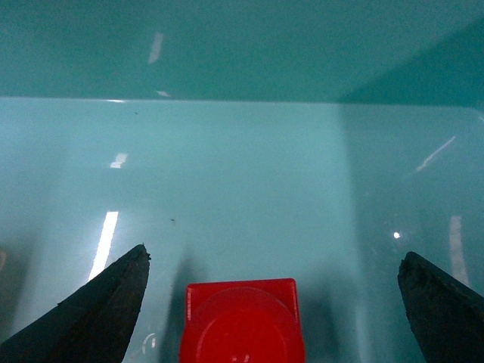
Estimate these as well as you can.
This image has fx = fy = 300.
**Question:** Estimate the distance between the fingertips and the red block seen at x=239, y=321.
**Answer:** 0.036 m

